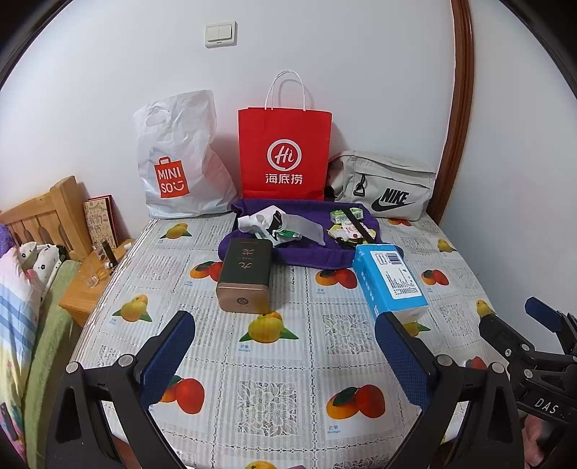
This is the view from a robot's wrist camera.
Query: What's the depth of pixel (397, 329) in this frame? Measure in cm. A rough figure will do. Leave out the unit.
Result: 9
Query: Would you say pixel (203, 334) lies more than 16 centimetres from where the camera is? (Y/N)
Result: Y
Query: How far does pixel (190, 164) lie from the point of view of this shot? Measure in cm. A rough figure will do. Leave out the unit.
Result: 44
